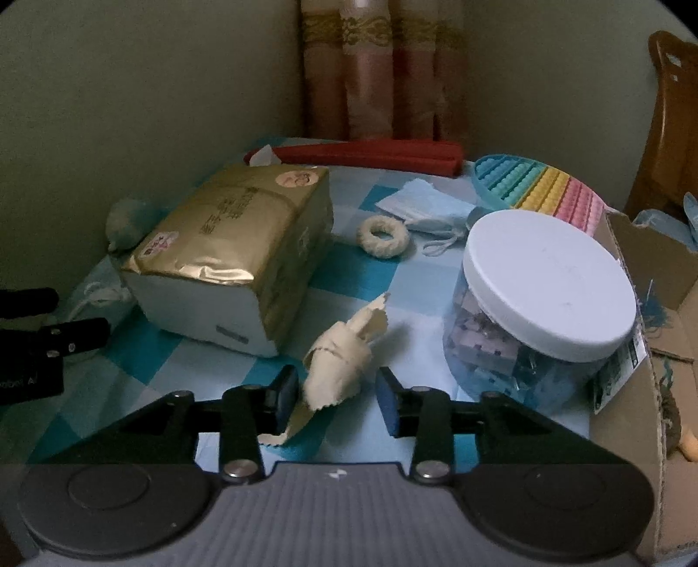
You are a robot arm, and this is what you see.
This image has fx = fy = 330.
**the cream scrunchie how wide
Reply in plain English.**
I'd say 40 millimetres.

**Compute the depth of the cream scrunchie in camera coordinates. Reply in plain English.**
I'd estimate 237 millimetres.

